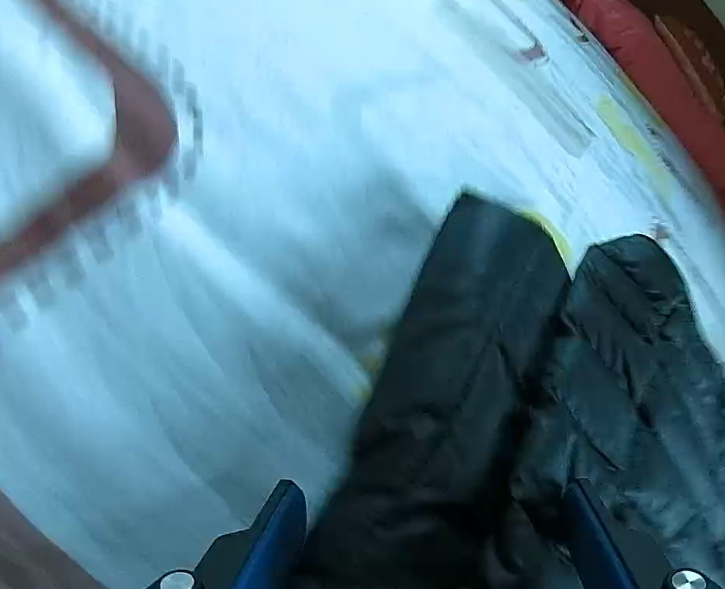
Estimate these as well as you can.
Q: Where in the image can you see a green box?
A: Green box not found
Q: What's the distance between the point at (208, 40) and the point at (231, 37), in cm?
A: About 1.3 centimeters
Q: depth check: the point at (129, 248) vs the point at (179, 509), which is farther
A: The point at (129, 248)
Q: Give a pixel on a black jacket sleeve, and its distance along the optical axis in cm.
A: (459, 366), 14.0 centimeters
